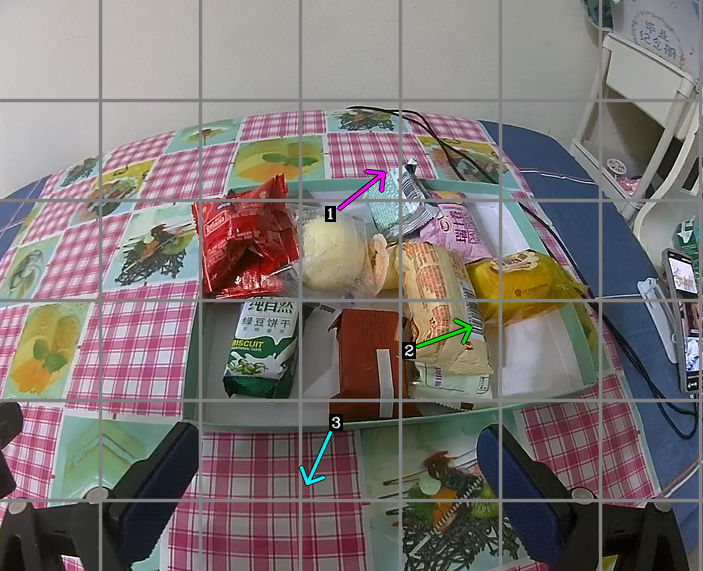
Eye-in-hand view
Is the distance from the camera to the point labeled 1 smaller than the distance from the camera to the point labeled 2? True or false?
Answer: false
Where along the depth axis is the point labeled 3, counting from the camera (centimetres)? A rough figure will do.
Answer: approximately 17 centimetres
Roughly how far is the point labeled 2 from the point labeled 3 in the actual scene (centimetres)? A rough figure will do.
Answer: approximately 13 centimetres
